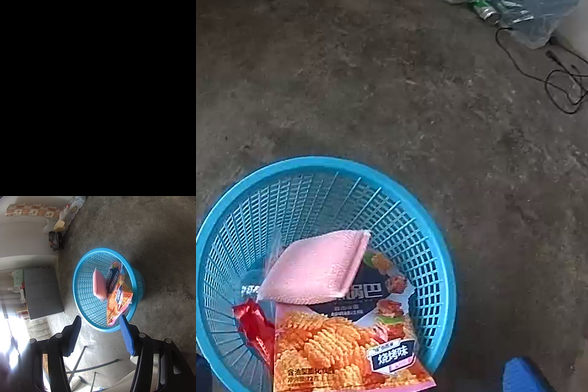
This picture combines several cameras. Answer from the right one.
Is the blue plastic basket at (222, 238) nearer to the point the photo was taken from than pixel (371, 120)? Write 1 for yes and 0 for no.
1
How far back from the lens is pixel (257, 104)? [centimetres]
about 59.6 centimetres
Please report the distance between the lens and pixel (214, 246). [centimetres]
about 30.9 centimetres
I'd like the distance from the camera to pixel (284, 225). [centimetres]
about 42.2 centimetres
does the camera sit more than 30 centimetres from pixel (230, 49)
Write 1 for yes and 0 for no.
1
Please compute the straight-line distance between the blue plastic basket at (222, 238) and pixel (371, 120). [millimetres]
about 408 millimetres
